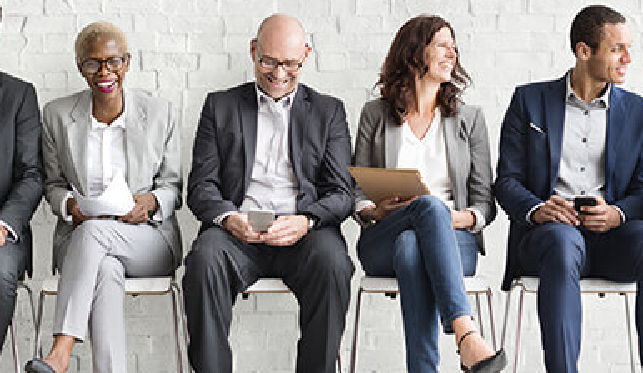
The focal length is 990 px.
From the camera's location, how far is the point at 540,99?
11.7 feet

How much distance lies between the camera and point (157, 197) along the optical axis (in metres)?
3.60

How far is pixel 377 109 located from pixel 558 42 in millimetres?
902

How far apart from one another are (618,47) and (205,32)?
1.66 m

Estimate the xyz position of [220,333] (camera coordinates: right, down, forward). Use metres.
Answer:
(-0.33, 0.49, 3.27)

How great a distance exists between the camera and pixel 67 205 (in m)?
3.63

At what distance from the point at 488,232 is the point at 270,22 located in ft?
4.27

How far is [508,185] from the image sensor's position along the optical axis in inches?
138

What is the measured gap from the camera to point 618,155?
3.45 m

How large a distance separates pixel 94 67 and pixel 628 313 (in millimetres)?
2282

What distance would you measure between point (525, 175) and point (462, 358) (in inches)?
35.2

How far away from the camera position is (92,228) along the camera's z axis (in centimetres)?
334

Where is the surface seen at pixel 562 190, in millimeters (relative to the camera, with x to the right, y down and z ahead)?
(859, 15, 3519)

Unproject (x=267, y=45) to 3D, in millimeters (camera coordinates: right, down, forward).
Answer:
(-190, -496, 3523)

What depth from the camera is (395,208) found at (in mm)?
3395

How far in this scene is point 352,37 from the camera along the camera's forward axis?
407 centimetres

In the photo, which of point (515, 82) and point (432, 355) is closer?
point (432, 355)

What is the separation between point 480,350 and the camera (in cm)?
289

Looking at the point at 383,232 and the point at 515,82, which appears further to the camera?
the point at 515,82

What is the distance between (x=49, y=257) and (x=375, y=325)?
4.56 feet
